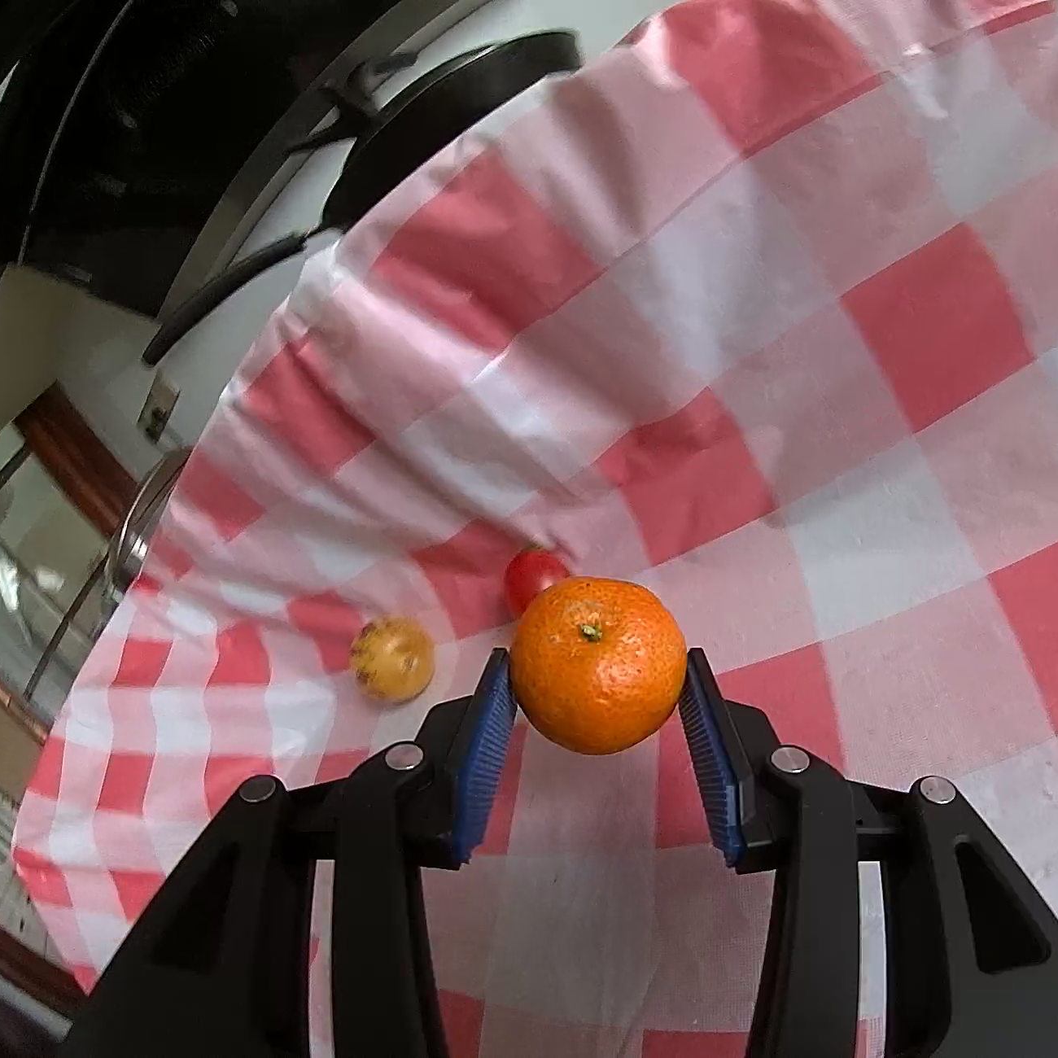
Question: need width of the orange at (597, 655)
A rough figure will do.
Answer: 4 centimeters

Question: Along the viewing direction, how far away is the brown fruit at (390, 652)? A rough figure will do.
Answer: 22 centimeters

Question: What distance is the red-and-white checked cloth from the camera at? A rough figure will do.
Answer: 14 centimeters

